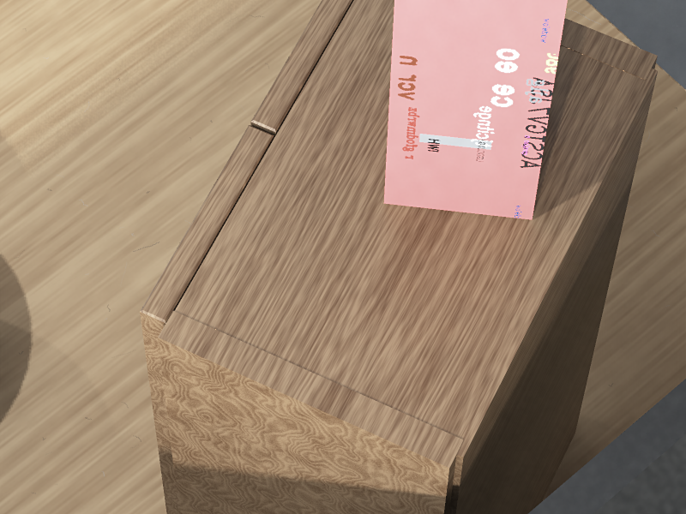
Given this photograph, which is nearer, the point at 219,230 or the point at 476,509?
the point at 219,230

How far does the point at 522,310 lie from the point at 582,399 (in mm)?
427

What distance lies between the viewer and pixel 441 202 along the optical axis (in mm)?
1238

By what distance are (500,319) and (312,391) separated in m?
0.097

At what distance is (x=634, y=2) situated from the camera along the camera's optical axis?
2.657 metres

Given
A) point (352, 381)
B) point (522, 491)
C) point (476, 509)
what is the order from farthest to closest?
1. point (522, 491)
2. point (476, 509)
3. point (352, 381)

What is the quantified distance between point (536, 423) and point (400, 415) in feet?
0.819

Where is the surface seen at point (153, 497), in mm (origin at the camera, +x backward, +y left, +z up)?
(-1661, 124, -156)

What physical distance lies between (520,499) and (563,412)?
0.064 m

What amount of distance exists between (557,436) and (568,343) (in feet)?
0.575

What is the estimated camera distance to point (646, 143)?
1789 millimetres

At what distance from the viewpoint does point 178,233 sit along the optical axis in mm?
1752

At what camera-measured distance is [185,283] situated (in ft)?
4.020

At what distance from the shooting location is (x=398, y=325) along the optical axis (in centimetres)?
121.6

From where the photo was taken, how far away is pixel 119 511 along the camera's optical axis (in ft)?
5.434

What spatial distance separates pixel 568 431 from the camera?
163.1cm

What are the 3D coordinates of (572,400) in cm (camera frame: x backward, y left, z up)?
(-157.4, -14.1, -8.9)

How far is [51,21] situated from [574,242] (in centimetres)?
68.5

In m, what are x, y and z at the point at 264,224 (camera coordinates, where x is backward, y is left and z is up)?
(-1.241, 0.038, 0.016)

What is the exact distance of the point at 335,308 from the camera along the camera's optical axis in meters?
1.220

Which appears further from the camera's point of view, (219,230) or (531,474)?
(531,474)

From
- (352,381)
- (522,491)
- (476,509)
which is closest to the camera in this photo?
(352,381)
